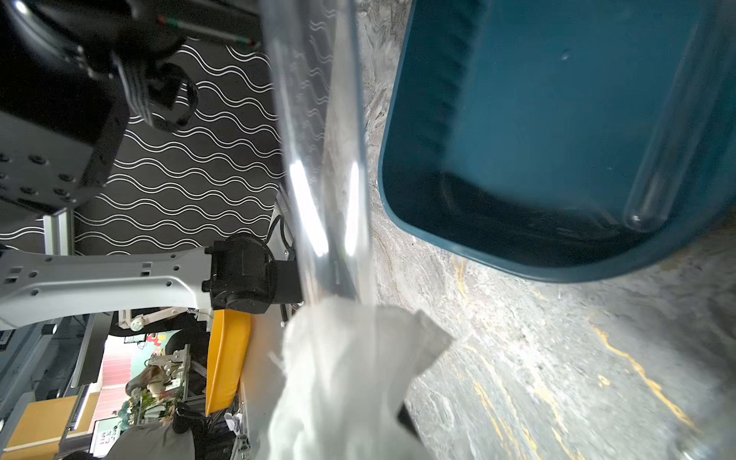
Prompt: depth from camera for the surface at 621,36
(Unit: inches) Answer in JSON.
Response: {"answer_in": 5.4}

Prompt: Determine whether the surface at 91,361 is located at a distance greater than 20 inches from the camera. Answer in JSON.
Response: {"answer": true}

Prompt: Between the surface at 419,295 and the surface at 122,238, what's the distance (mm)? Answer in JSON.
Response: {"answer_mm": 658}

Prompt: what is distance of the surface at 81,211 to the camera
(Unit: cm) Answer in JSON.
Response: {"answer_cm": 51.1}

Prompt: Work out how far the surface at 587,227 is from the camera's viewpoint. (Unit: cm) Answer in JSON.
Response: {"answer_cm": 14.2}

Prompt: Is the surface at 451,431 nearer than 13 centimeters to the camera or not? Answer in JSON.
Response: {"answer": false}

